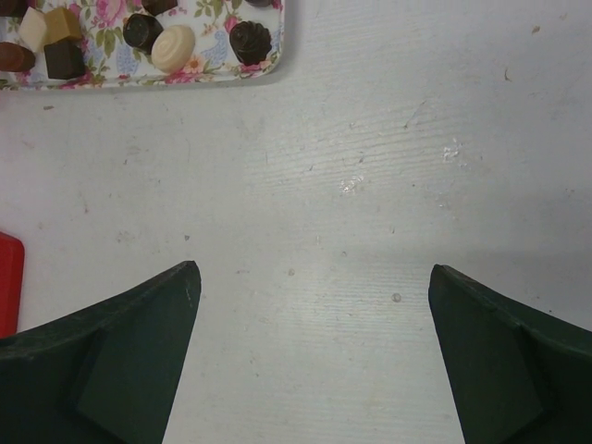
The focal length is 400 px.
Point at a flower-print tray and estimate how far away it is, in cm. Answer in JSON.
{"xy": [118, 67], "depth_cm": 32.7}
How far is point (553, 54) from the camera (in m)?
0.230
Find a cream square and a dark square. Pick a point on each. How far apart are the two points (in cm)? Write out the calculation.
Cream square: at (34, 31), depth ≈ 33.0 cm
Dark square: at (61, 53), depth ≈ 32.4 cm
Gap across the image ≈ 3.3 cm
Depth gap = 33.0 - 32.4 = 0.6 cm
Straight-line distance = sqrt(gap across the image^2 + depth gap^2) = sqrt(3.3^2 + 0.6^2) = 3.4 cm
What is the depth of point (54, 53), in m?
0.325
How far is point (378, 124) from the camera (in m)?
0.267
